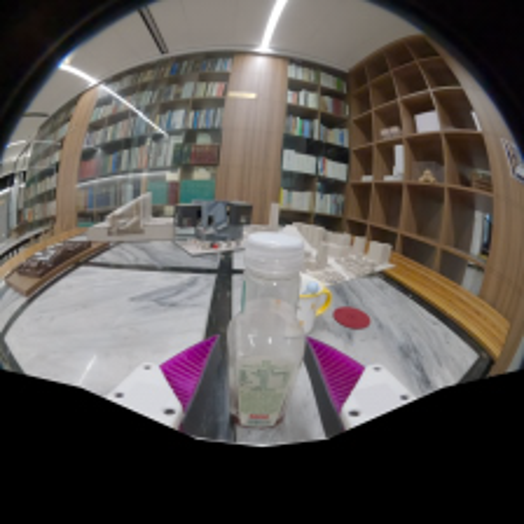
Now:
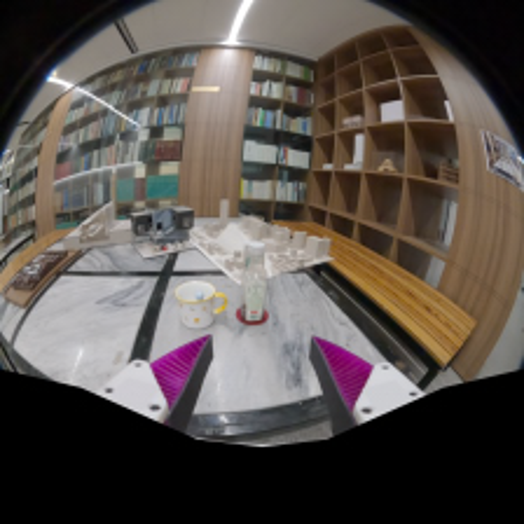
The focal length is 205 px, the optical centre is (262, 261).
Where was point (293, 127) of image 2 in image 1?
[330, 138]
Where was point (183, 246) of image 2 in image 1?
[237, 245]
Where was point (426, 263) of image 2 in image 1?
[462, 275]
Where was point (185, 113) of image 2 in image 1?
[222, 118]
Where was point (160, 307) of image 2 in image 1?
[230, 309]
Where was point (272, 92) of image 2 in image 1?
[309, 101]
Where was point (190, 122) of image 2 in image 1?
[227, 127]
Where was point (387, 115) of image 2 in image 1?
[422, 126]
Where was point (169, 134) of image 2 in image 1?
[204, 139]
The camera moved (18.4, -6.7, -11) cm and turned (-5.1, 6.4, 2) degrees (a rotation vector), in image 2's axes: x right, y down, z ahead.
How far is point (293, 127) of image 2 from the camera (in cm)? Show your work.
Same point in image 1: (330, 138)
Lens distortion: too large to triangulate
Estimated depth ≈ 229.3 cm
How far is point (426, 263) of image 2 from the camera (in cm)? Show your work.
Same point in image 1: (462, 275)
Lens distortion: too large to triangulate
Estimated depth ≈ 163.0 cm
